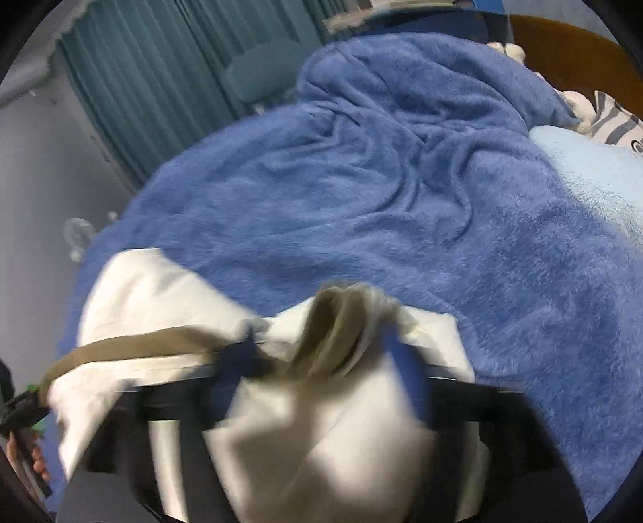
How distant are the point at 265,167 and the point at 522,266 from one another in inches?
16.28

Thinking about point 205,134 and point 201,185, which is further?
point 205,134

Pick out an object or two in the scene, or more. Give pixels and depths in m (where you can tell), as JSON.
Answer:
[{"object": "blue blanket", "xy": [402, 200], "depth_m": 0.312}, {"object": "cream hooded garment", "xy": [160, 293], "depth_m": 0.218}, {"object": "striped cushion", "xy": [615, 120]}, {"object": "light blue pillow", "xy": [594, 177]}]

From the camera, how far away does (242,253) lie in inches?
11.86

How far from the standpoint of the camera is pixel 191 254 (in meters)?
0.37

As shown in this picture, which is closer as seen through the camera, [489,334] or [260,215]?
[489,334]

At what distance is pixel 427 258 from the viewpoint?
0.24m

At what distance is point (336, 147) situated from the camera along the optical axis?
40.6 cm

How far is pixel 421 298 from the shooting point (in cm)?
20.3

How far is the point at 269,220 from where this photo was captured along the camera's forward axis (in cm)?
36.8

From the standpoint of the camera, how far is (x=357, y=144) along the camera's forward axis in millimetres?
386

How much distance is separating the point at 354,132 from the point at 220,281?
1.103 feet

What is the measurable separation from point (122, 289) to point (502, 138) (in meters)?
0.51

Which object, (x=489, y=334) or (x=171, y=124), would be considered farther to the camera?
(x=171, y=124)

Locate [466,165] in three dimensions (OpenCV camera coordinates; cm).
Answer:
(17.5, -12.0, 24.8)

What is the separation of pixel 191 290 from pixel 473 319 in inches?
10.74

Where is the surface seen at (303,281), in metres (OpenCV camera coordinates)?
(-0.020, 0.019, 0.252)

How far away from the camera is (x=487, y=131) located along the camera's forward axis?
0.24m
